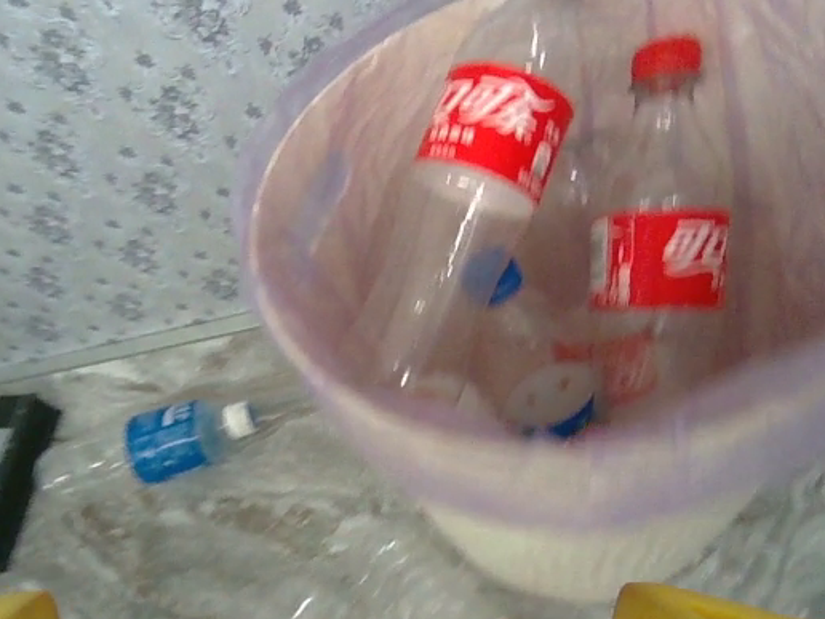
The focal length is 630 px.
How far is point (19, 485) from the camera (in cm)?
62.6
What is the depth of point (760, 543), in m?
0.415
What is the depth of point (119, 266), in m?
0.636
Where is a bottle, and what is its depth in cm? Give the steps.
Location: (657, 287)
Endpoints: (655, 403), (667, 37)
Size in pixels = √((667 - 655)² + (403 - 37)²) = 366 px
Physical size ≈ 18.0 cm
Depth = focal length · physical size / size in pixels = 630 · 18.0 / 366 = 31.0 cm
